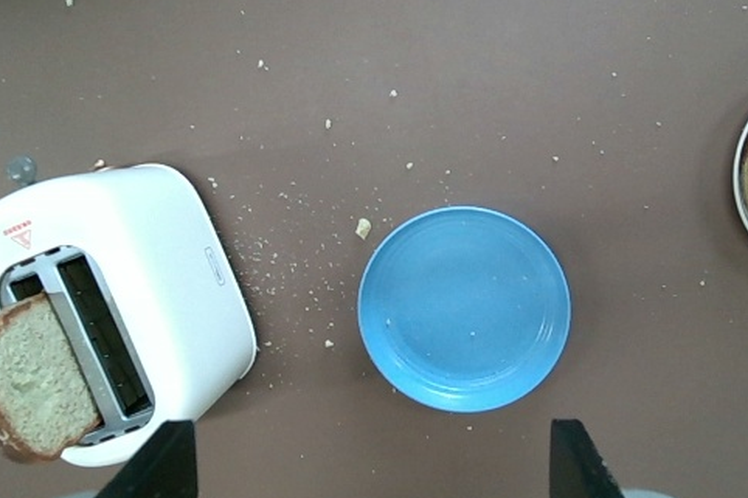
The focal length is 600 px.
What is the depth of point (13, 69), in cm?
59.2
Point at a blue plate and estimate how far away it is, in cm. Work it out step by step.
Location: (464, 295)
Opposite edges: (359, 309), (570, 309)
Size in the image = 570 − 359 = 211 px
Real size ≈ 19.7 cm
Distance from the camera = focal length × real size / size in the image = 600 × 19.7 / 211 = 56.0 cm
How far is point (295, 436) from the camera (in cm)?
61.5
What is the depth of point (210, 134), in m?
0.584
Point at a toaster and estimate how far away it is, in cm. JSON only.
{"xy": [120, 245], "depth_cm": 44.0}
